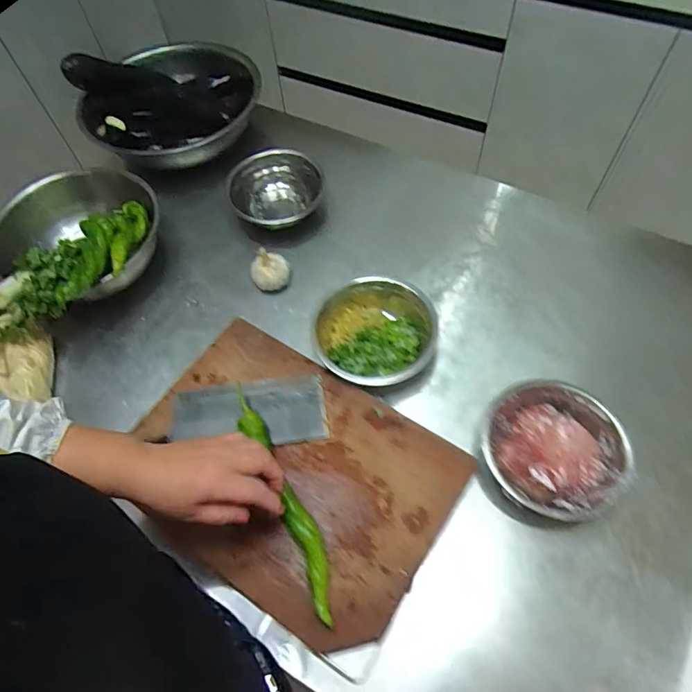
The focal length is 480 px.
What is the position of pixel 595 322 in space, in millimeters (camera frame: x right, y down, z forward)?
(374, -36, 724)

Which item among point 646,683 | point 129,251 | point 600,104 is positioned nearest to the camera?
point 646,683

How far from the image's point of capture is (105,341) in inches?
29.06

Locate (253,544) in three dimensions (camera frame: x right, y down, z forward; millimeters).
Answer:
(-104, 223, 541)

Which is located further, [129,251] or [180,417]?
[129,251]

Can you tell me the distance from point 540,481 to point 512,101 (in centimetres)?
129.5

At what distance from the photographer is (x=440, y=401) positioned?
2.195ft

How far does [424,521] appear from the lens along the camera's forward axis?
55.9cm

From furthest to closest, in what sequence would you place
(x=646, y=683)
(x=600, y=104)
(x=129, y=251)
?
(x=600, y=104) → (x=129, y=251) → (x=646, y=683)

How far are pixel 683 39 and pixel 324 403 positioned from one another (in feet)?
4.14

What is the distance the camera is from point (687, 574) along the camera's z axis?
21.85 inches

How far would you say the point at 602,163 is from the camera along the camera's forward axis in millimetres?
1509

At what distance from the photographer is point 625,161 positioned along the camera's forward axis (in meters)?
1.48

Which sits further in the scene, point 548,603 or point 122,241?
point 122,241

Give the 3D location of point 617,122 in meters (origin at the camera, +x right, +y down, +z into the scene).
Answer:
(0.778, -0.641, 1.384)

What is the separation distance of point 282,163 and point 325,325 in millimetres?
337

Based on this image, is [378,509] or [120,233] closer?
[378,509]

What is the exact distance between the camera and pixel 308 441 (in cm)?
60.9

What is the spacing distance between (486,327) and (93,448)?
535mm

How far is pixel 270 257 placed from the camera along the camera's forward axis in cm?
74.5

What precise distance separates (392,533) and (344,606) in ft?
0.30

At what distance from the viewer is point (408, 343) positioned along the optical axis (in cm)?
68.9

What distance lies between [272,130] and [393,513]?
83.9 cm
